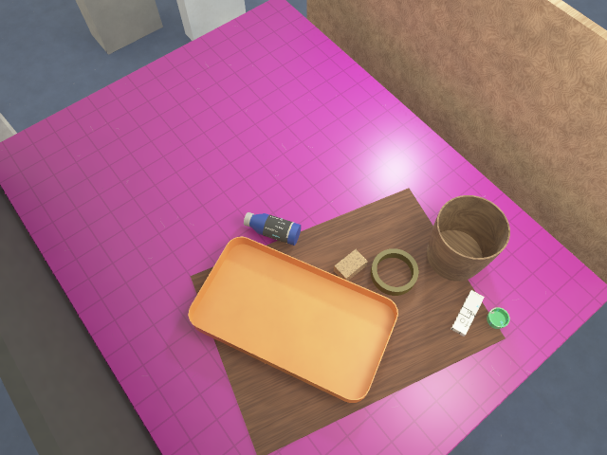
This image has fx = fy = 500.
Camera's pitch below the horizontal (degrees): 63
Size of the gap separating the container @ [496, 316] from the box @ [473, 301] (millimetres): 21
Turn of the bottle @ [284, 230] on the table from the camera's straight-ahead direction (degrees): 70
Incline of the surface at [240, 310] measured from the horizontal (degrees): 0
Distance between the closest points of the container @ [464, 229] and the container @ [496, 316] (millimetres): 75
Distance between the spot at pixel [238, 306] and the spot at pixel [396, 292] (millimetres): 324
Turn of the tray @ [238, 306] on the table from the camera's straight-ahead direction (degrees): 65
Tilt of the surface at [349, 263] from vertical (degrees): 90
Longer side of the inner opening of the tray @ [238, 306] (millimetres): 376
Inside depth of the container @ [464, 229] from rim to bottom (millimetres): 129
